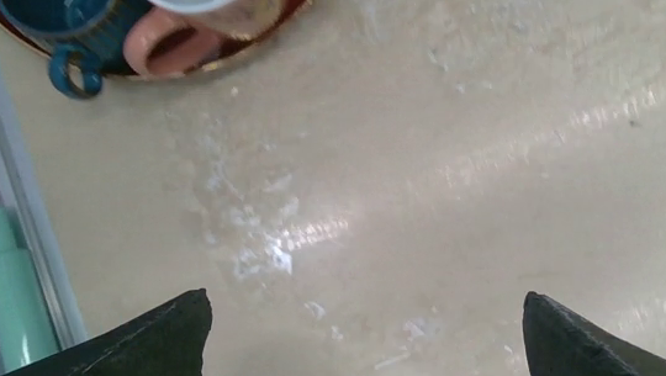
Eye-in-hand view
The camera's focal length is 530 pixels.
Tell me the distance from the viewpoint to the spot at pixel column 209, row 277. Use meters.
About 0.388 meters from the camera.

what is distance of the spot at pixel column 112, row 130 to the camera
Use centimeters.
Roughly 40.3 centimeters from the viewpoint.

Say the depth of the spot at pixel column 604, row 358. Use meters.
About 0.088 meters.

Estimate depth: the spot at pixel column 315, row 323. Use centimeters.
Maybe 37.5 centimeters.

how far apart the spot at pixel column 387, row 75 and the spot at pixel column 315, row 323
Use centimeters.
The distance is about 18.2 centimeters.

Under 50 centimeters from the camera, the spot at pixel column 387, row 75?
yes

